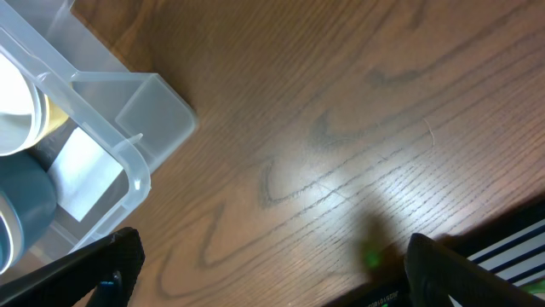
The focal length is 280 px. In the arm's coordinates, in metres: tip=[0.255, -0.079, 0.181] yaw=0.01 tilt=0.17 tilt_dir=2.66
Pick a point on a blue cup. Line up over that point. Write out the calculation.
Blue cup: at (27, 188)
Spot straight below the gripper: (299, 121)
Gap right in the image ≈ -0.290 m
Gap up in the image ≈ -0.074 m
Image right, in the arm's axes = (cos(yaw), sin(yaw)) = (cos(0.01), sin(0.01)) = (1.000, 0.010)
Image up, in the arm's axes = (-sin(yaw), cos(yaw)) = (-0.010, 1.000)
Move = gap right × image right + gap up × image up = -0.290 × (1.000, 0.010) + (-0.074) × (-0.010, 1.000) = (-0.289, -0.077) m
Goal = tip + move = (0.255, -0.079) + (-0.289, -0.077) = (-0.034, -0.156) m
Distance to move = √((-0.289)² + (-0.077)²) = 0.299 m
Already lined up (within 0.02 m)? 0.299 ≥ 0.02, so no
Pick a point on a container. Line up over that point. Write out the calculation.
Container: at (122, 103)
Spot straight below the gripper: (299, 121)
Gap right in the image ≈ -0.191 m
Gap up in the image ≈ 0.012 m
Image right, in the arm's axes = (cos(yaw), sin(yaw)) = (cos(0.01), sin(0.01)) = (1.000, 0.010)
Image up, in the arm's axes = (-sin(yaw), cos(yaw)) = (-0.010, 1.000)
Move = gap right × image right + gap up × image up = -0.191 × (1.000, 0.010) + 0.012 × (-0.010, 1.000) = (-0.191, 0.010) m
Goal = tip + move = (0.255, -0.079) + (-0.191, 0.010) = (0.064, -0.069) m
Distance to move = √((-0.191)² + 0.010²) = 0.191 m
Already lined up (within 0.02 m)? 0.191 ≥ 0.02, so no
